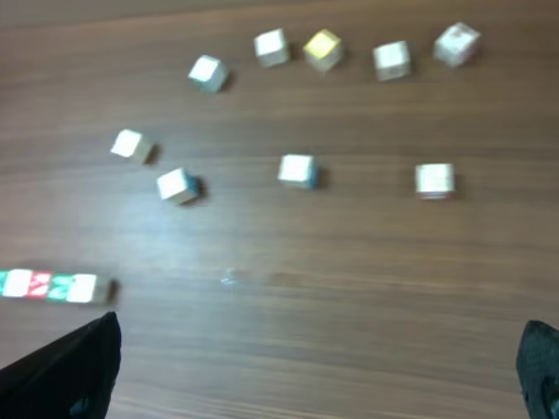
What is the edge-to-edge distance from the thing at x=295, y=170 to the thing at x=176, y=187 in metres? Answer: 0.10 metres.
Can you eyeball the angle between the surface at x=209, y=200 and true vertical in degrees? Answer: 90 deg.
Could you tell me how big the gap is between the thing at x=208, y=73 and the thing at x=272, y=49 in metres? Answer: 0.05 metres.
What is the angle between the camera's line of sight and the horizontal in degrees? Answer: 68 deg.
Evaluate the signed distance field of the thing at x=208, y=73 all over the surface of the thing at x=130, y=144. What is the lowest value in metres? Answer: 0.10 metres.
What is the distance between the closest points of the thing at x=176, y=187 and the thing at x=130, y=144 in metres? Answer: 0.04 metres.
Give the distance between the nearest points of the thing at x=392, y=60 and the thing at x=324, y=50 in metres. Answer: 0.04 metres.
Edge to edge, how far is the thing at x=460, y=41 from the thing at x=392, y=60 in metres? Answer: 0.03 metres.
